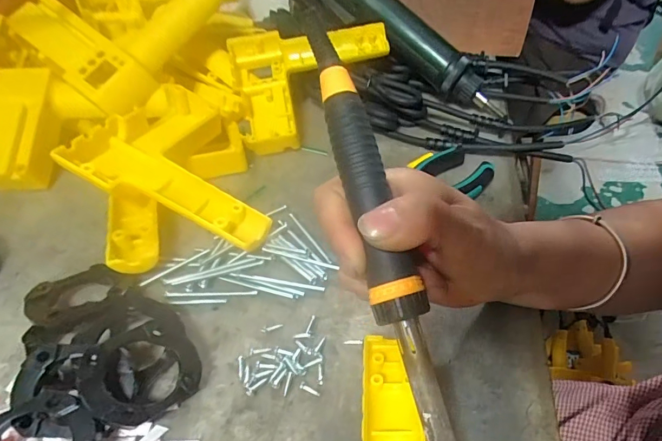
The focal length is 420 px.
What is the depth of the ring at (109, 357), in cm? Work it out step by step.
Edges: (84, 403), (195, 347)
Physical size ≈ 7.0 cm
Apparent size = √((195 − 84)² + (403 − 347)²) = 124 px
Depth = focal length × physical size / apparent size = 420 × 7.0 / 124 = 23.7 cm
